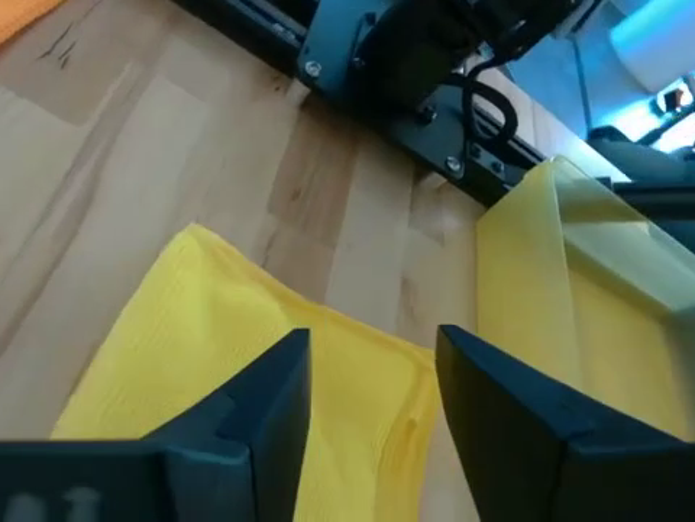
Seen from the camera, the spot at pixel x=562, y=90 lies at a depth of two hundred fifty-eight centimetres.
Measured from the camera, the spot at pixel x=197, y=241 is twenty centimetres away.
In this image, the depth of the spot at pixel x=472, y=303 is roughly twenty-nine centimetres.
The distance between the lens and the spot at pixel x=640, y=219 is thirty-three centimetres.
